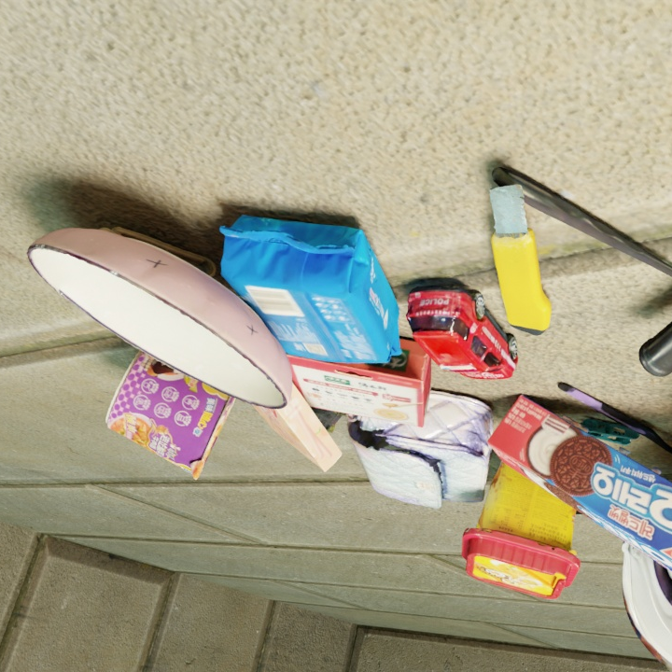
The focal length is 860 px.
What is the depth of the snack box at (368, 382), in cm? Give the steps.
Opposite edges: (289, 360), (431, 383)
Physical size ~ 12.0 cm
Size in pixels = sqrt((431 - 289)**2 + (383 - 360)**2) = 144 px
Distance from the camera = focal length * physical size / size in pixels = 860 * 12.0 / 144 = 71.7 cm
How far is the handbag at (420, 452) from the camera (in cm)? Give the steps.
Opposite edges: (348, 430), (492, 430)
Physical size ~ 14.3 cm
Size in pixels = 492 - 348 = 144 px
Distance from the camera = focal length * physical size / size in pixels = 860 * 14.3 / 144 = 85.4 cm
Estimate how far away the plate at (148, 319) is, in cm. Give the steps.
Opposite edges: (29, 247), (291, 394)
Physical size ~ 20.3 cm
Size in pixels = sqrt((291 - 29)**2 + (394 - 247)**2) = 300 px
Distance from the camera = focal length * physical size / size in pixels = 860 * 20.3 / 300 = 58.2 cm
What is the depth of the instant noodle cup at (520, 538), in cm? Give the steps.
Opposite edges: (466, 530), (570, 584)
Physical size ~ 11.9 cm
Size in pixels = sqrt((570 - 466)**2 + (584 - 530)**2) = 117 px
Distance from the camera = focal length * physical size / size in pixels = 860 * 11.9 / 117 = 87.5 cm
